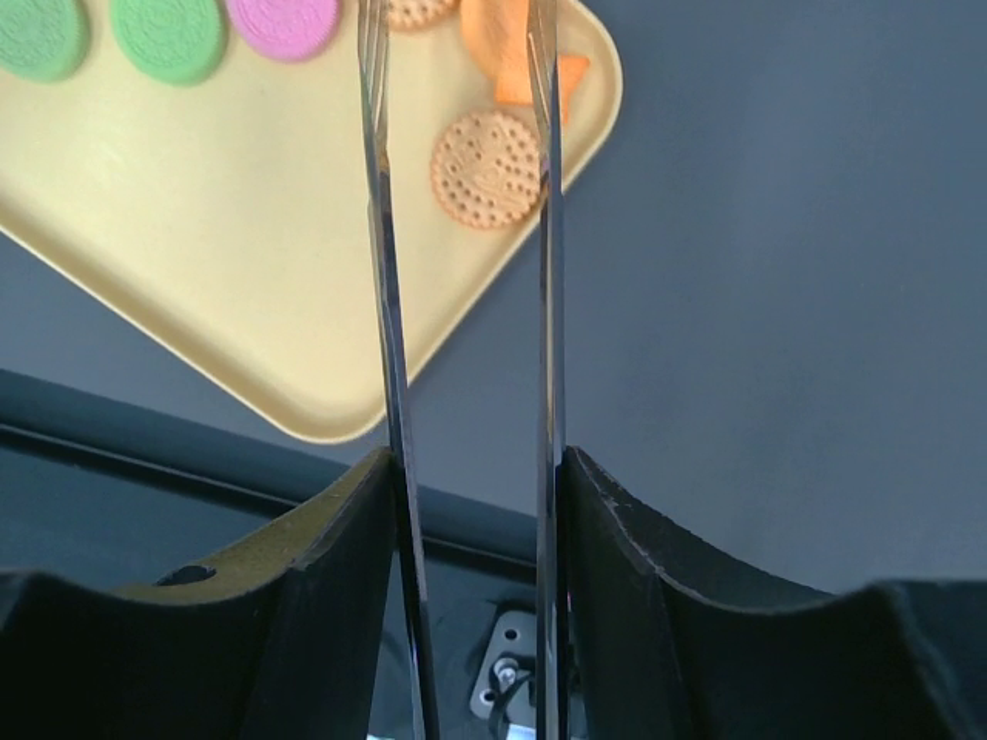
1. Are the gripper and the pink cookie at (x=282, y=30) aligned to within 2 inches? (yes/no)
no
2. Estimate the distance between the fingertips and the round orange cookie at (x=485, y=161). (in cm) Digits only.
14.8
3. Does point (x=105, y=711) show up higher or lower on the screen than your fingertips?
lower
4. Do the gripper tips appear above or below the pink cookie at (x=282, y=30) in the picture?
below
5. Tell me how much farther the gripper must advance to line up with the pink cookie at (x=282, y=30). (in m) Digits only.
0.181
